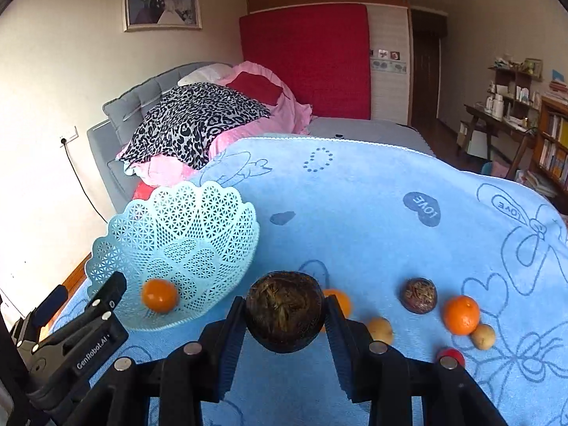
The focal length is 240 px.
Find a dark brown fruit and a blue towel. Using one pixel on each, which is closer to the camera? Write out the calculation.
Dark brown fruit: pixel (284, 310), depth ≈ 10.0 cm
Blue towel: pixel (366, 225), depth ≈ 30.7 cm
Depths: 10.0 < 30.7
Closer: dark brown fruit
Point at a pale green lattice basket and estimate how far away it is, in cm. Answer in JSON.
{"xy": [192, 216], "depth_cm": 31.9}
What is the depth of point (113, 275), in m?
0.154
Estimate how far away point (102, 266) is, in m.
0.231
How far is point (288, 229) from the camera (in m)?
0.313
